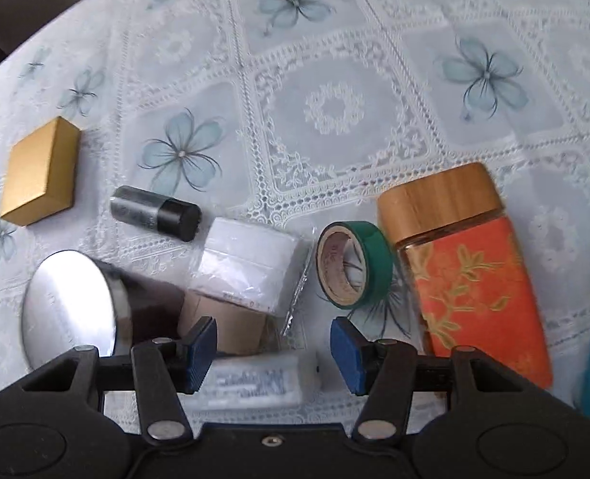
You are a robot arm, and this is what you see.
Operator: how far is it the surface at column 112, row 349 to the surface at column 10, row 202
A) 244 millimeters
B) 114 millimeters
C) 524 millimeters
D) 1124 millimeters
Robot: A
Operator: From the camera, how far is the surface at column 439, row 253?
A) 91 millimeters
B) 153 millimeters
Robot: B
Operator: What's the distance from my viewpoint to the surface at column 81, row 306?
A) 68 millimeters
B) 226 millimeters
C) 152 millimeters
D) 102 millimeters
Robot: C
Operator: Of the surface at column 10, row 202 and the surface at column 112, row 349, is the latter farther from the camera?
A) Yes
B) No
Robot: B
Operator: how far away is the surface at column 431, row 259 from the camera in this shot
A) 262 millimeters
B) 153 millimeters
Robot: B
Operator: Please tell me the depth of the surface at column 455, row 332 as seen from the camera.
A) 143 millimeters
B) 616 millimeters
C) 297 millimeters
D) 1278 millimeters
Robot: A
